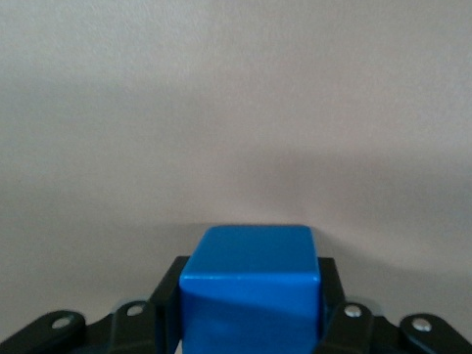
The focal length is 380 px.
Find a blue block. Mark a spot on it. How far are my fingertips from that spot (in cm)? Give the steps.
Where the fingertips would meet: pixel (257, 279), depth: about 16.4 cm
Blue block: pixel (251, 281), depth: about 12.4 cm
Ahead = object depth - fingertip depth = 12.4 - 16.4 = -4.0 cm
Right of the fingertips: about 0.1 cm
Down from the fingertips: about -1.4 cm
Straight-line distance = sqrt(ahead^2 + right^2 + down^2) = sqrt((-4.0)^2 + 0.1^2 + (-1.4)^2) = 4.2 cm
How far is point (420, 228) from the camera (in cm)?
17.5
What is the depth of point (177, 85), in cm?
17.2
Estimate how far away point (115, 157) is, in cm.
17.8
